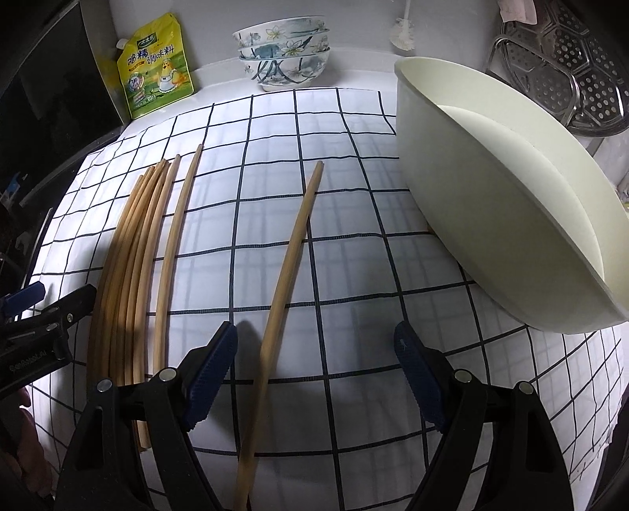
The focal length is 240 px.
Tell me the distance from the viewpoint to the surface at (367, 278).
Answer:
13.5 cm
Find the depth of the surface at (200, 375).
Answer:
7.3 cm
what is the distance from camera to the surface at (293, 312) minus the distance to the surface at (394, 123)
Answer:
-8.7 cm
